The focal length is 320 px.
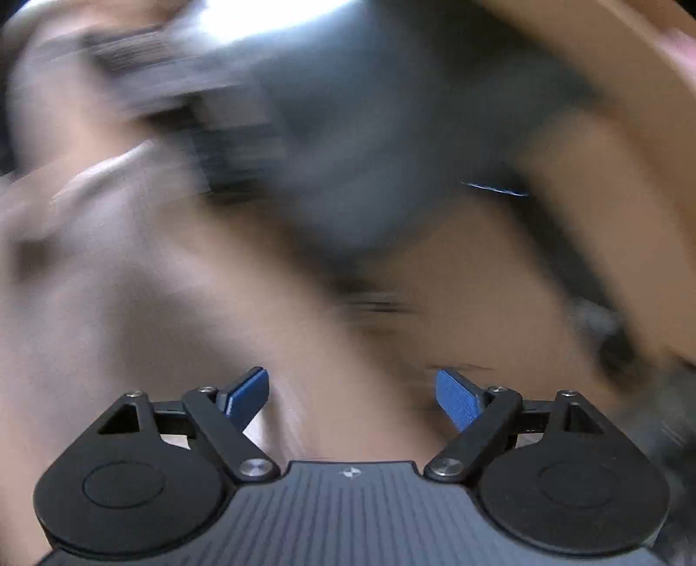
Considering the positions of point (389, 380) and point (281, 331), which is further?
point (389, 380)

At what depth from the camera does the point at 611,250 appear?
407mm

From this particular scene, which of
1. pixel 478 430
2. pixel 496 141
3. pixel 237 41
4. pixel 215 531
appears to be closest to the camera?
pixel 215 531

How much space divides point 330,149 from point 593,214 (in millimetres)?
426

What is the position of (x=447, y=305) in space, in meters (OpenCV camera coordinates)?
(0.152, 0.017, 0.503)

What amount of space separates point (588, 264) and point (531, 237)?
0.109 m

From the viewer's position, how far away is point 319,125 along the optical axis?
1.170 ft

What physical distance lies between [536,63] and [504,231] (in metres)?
0.266

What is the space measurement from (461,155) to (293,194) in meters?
0.193

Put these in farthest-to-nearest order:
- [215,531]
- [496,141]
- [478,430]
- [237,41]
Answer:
1. [237,41]
2. [496,141]
3. [478,430]
4. [215,531]

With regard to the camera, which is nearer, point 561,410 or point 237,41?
point 561,410

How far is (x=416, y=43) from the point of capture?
32.2 centimetres

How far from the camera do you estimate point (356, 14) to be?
1.133 feet

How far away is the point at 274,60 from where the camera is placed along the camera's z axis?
379 mm

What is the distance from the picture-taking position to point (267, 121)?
0.378m

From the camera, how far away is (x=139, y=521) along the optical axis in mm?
34

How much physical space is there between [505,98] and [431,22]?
161 mm

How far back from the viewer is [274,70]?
37.9cm

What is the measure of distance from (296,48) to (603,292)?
23.58 inches

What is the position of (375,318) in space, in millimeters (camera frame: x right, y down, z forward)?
(38, 37, 531)

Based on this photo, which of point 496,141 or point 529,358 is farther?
point 529,358

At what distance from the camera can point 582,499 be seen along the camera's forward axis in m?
0.038

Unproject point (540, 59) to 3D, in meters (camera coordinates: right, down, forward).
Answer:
(0.238, -0.298, 0.279)
